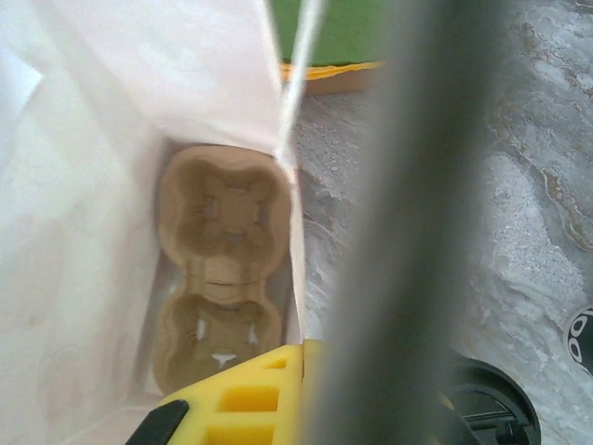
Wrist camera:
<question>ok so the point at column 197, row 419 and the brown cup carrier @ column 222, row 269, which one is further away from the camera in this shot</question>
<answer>brown cup carrier @ column 222, row 269</answer>
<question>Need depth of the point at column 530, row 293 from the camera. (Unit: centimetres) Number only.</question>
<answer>33.6</answer>
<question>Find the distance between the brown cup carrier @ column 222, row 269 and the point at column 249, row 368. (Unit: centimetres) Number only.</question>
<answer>19.1</answer>
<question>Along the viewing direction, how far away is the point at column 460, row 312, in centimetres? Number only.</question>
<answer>34.3</answer>
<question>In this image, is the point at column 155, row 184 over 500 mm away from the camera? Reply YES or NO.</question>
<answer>NO</answer>
